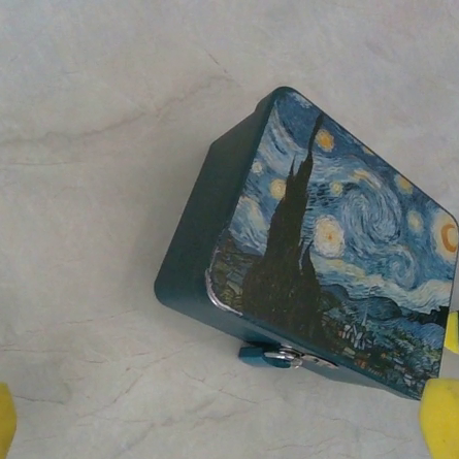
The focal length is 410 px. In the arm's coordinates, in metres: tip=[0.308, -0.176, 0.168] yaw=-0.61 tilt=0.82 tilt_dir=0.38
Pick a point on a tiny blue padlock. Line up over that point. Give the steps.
Tiny blue padlock: at (281, 357)
Where the gripper would land: (74, 362)
Gap right in the picture ≈ 0.109 m
Gap up in the picture ≈ 0.001 m
Picture right, in the arm's axes = (cos(yaw), sin(yaw)) = (cos(-0.61), sin(-0.61)) = (0.820, -0.573)
Picture up, in the arm's axes = (-sin(yaw), cos(yaw)) = (0.573, 0.820)
Move = gap right · picture right + gap up · picture up = 0.109 · (0.820, -0.573) + 0.001 · (0.573, 0.820) = (0.090, -0.062) m
New position = tip + move = (0.308, -0.176) + (0.090, -0.062) = (0.398, -0.238) m
Distance to move = √(0.090² + (-0.062)²) = 0.109 m
Lined up before moving (within 0.02 m)? 0.109 ≥ 0.02, so no
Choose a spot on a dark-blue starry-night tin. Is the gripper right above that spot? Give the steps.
Dark-blue starry-night tin: at (332, 249)
Where the gripper would land: (74, 362)
Gap right in the picture ≈ 0.116 m
Gap up in the picture ≈ 0.059 m
Picture right, in the arm's axes = (cos(yaw), sin(yaw)) = (cos(-0.61), sin(-0.61)) = (0.820, -0.573)
Picture up, in the arm's axes = (-sin(yaw), cos(yaw)) = (0.573, 0.820)
Move = gap right · picture right + gap up · picture up = 0.116 · (0.820, -0.573) + 0.059 · (0.573, 0.820) = (0.129, -0.018) m
New position = tip + move = (0.308, -0.176) + (0.129, -0.018) = (0.437, -0.194) m
Distance to move = √(0.129² + (-0.018)²) = 0.130 m
Lined up (within 0.02 m)? 0.130 ≥ 0.02, so no
